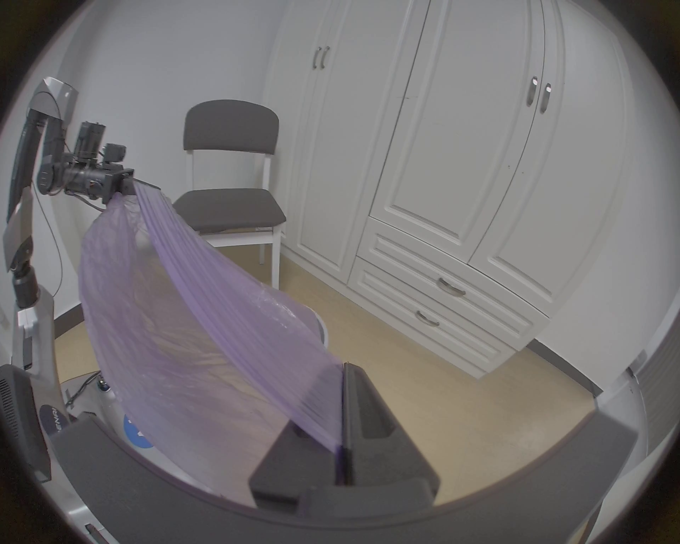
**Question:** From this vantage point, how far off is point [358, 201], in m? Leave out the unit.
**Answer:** 0.693

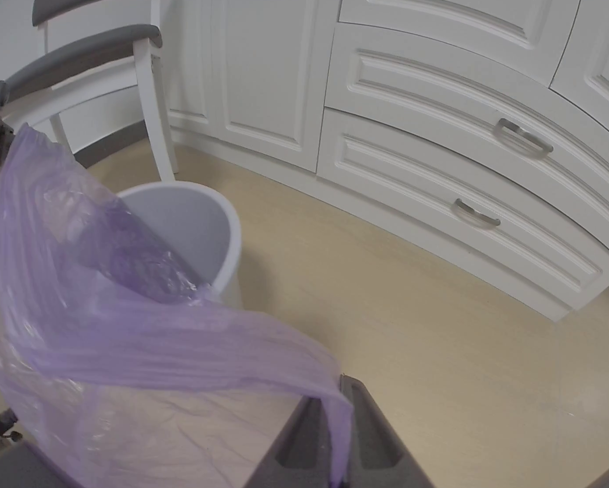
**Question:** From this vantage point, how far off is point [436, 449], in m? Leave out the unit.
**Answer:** 0.232

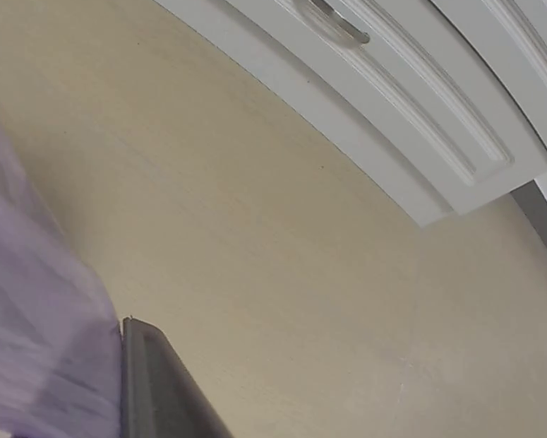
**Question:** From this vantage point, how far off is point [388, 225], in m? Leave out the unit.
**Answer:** 0.663

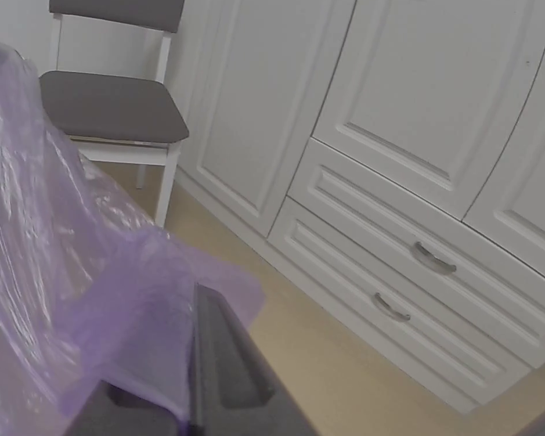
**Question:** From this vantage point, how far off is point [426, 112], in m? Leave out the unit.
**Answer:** 0.598

